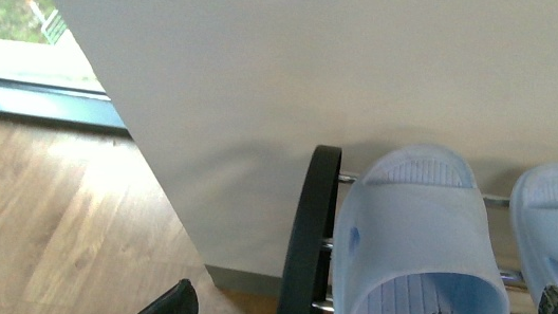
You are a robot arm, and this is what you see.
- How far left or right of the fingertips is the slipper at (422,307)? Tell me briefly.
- Something like 5.1 cm to the right.
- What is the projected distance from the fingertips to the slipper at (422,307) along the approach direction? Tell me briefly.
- Approx. 11.7 cm.
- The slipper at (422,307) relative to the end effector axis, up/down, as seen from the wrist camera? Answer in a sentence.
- Moving 11.5 cm down aligns it.
